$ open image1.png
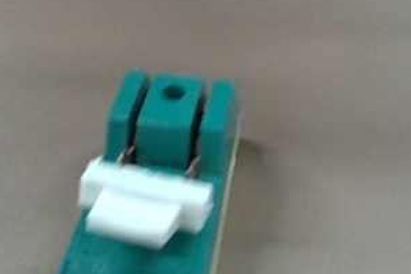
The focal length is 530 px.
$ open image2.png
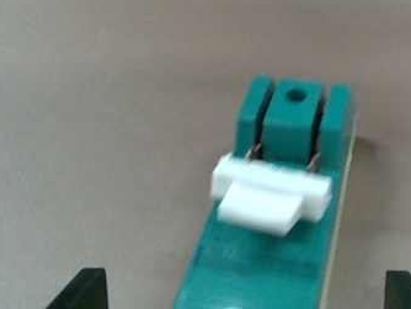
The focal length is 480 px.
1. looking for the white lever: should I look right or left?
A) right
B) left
A) right
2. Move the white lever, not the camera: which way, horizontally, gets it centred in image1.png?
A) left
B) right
B) right
